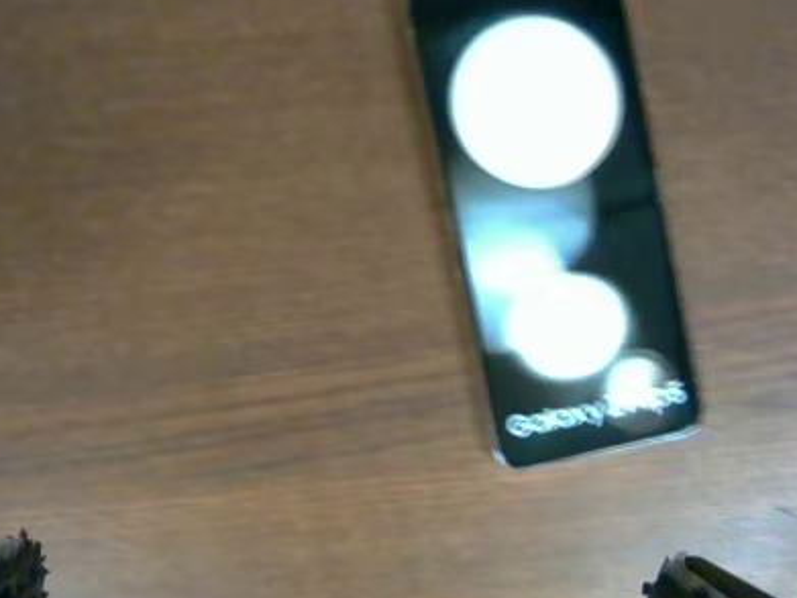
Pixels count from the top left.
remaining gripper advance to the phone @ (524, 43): 171 millimetres.
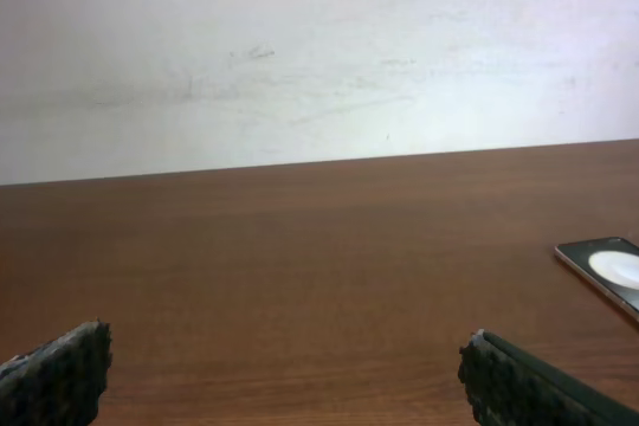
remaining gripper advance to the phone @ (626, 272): 207 millimetres.
